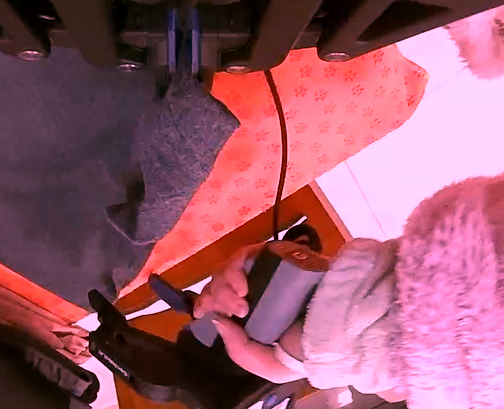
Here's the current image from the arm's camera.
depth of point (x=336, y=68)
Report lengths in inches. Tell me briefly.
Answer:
It's about 13.2 inches away.
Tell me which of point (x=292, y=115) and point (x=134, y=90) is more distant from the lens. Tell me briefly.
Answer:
Farther: point (x=292, y=115)
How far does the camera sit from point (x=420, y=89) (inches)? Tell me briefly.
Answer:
Looks like 15.3 inches.
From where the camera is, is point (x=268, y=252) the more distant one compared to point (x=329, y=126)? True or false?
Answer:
false
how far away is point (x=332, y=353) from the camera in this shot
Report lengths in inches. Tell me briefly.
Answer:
It's 9.5 inches away.
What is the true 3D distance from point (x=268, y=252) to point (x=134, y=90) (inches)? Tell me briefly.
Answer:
They're about 5.6 inches apart.
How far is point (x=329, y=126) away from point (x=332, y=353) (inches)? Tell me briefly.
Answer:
The distance is about 8.0 inches.
